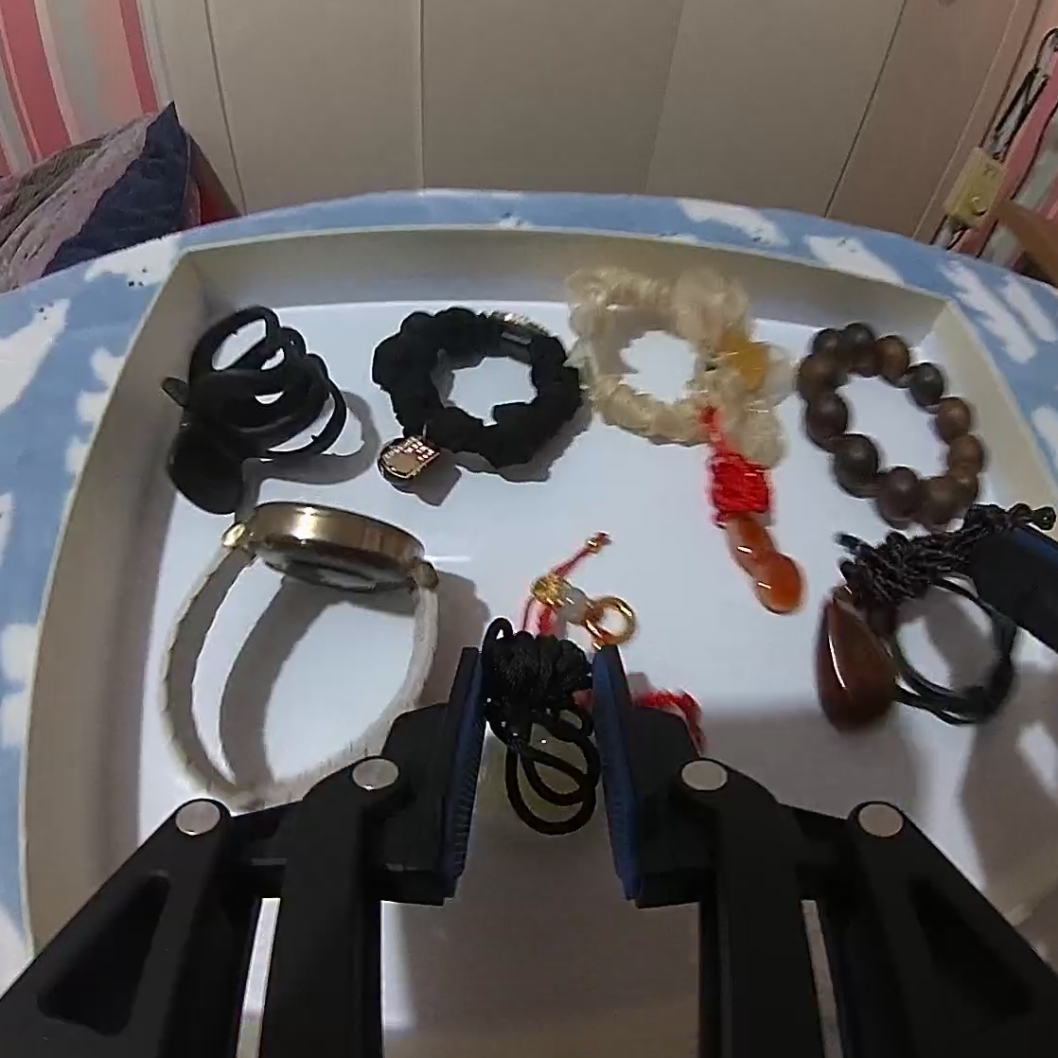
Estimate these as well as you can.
the black scrunchie at pixel (461, 335) width (real): 6.4 cm
d(the black scrunchie at pixel (461, 335), the white tray at pixel (539, 979)): 18.6 cm
the black scrunchie at pixel (461, 335)/the white tray closer to camera: The white tray
